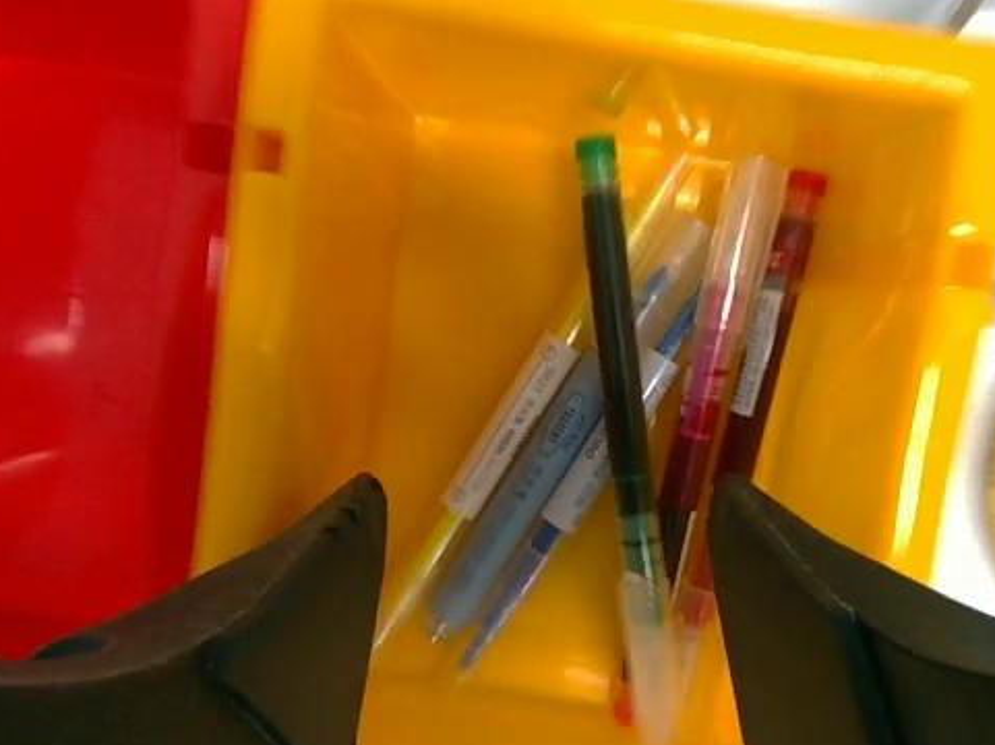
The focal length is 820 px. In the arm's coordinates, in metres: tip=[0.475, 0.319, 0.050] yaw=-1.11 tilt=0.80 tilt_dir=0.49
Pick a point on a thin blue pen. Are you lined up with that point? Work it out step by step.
Thin blue pen: at (578, 491)
Going straight down, the gripper lands at: (553, 457)
Offset right in the image: about 0.006 m
Offset up in the image: about -0.008 m
Image right, in the arm's axes = (cos(yaw), sin(yaw)) = (cos(-1.11), sin(-1.11)) = (0.445, -0.896)
Image up, in the arm's axes = (-sin(yaw), cos(yaw)) = (0.896, 0.445)
Move = offset right * image right + offset up * image up = 0.006 * (0.445, -0.896) + (-0.008) * (0.896, 0.445) = (-0.004, -0.009) m
Target = tip + move = (0.475, 0.319) + (-0.004, -0.009) = (0.471, 0.310) m
Distance to move = sqrt((-0.004)^2 + (-0.009)^2) = 0.010 m
Lined up (within 0.02 m)? 0.010 < 0.02, so yes
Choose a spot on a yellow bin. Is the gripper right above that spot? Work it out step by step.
Yellow bin: at (427, 81)
Going straight down, the gripper lands at: (553, 457)
Offset right in the image: about -0.023 m
Offset up in the image: about 0.077 m
Image right, in the arm's axes = (cos(yaw), sin(yaw)) = (cos(-1.11), sin(-1.11)) = (0.445, -0.896)
Image up, in the arm's axes = (-sin(yaw), cos(yaw)) = (0.896, 0.445)
Move = offset right * image right + offset up * image up = -0.023 * (0.445, -0.896) + 0.077 * (0.896, 0.445) = (0.059, 0.055) m
Target = tip + move = (0.475, 0.319) + (0.059, 0.055) = (0.534, 0.374) m
Distance to move = sqrt(0.059^2 + 0.055^2) = 0.081 m
Lined up (within 0.02 m)? 0.081 >= 0.02, so no
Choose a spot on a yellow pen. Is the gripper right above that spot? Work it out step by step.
Yellow pen: at (555, 352)
Going straight down, the gripper lands at: (553, 457)
Offset right in the image: about 0.001 m
Offset up in the image: about 0.024 m
Image right, in the arm's axes = (cos(yaw), sin(yaw)) = (cos(-1.11), sin(-1.11)) = (0.445, -0.896)
Image up, in the arm's axes = (-sin(yaw), cos(yaw)) = (0.896, 0.445)
Move = offset right * image right + offset up * image up = 0.001 * (0.445, -0.896) + 0.024 * (0.896, 0.445) = (0.022, 0.010) m
Target = tip + move = (0.475, 0.319) + (0.022, 0.010) = (0.497, 0.329) m
Distance to move = sqrt(0.022^2 + 0.010^2) = 0.024 m
Lined up (within 0.02 m)? 0.024 >= 0.02, so no
